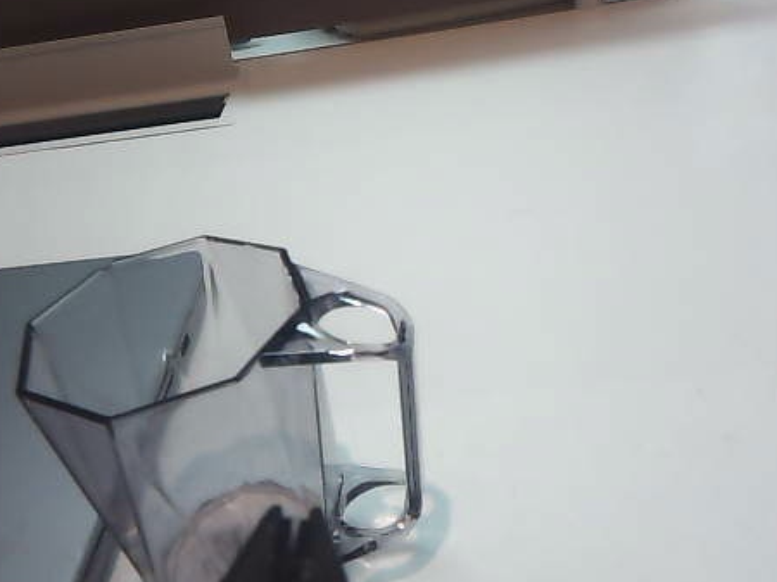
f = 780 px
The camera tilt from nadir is 55°.
